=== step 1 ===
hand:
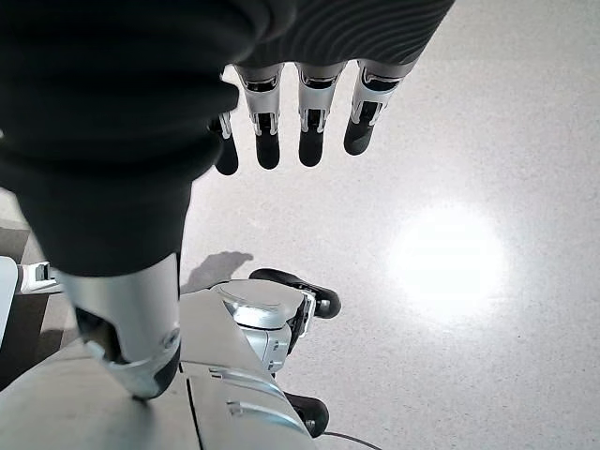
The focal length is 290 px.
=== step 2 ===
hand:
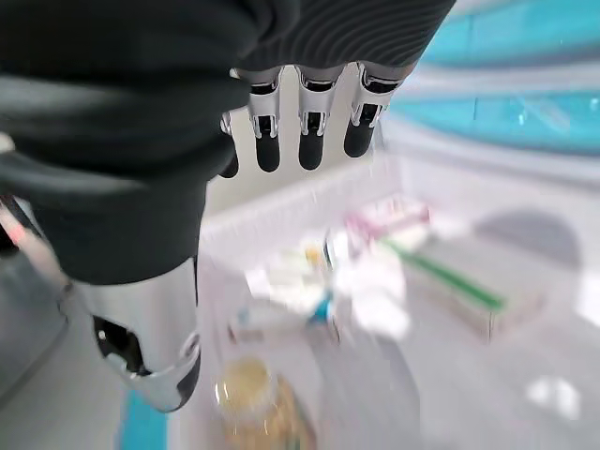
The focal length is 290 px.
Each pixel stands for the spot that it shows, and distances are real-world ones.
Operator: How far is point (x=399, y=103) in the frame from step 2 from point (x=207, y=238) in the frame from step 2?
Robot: 362 millimeters
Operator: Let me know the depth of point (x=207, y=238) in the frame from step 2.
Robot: 409 millimeters
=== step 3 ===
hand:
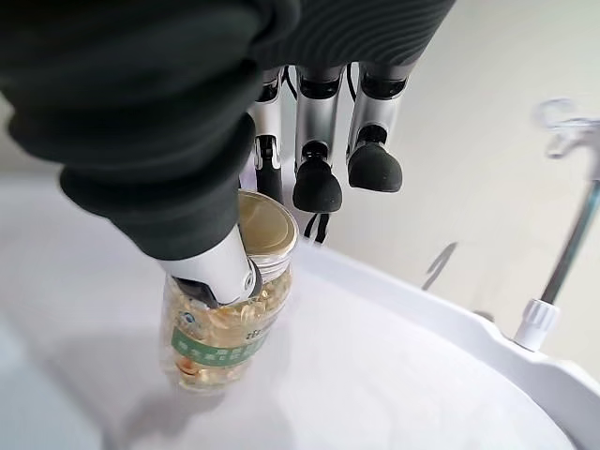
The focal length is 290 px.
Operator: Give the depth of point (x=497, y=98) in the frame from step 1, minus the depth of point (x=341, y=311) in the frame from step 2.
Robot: 364 millimeters
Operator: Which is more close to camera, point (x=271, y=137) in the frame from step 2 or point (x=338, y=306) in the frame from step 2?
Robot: point (x=271, y=137) in the frame from step 2
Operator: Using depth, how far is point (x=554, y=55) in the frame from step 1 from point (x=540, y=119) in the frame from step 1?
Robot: 171 millimeters
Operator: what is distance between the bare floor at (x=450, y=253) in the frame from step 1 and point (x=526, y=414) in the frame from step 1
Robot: 316 millimeters
